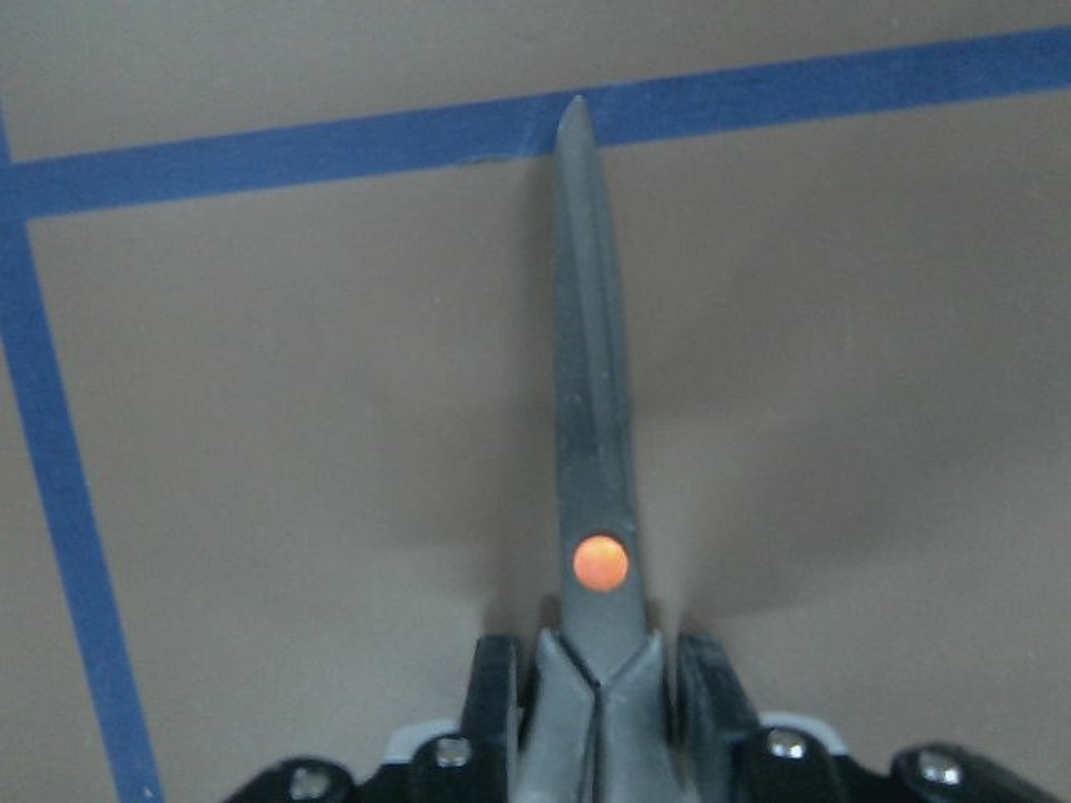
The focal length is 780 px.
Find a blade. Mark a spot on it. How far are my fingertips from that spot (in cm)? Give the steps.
Where the fingertips would meet: pixel (596, 684), depth ≈ 16.0 cm
Blade: pixel (604, 628), depth ≈ 14.2 cm
Ahead = object depth - fingertip depth = 14.2 - 16.0 = -1.8 cm
Right of the fingertips ≈ 0.0 cm
Down from the fingertips ≈ -1.7 cm
Distance = √(ahead² + right² + down²) = √((-1.8)² + 0.0² + (-1.7)²) = 2.5 cm
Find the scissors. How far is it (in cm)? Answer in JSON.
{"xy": [596, 736], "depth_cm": 14.3}
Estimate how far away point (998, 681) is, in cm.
15.0
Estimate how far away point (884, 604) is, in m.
0.148
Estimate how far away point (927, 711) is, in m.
0.152
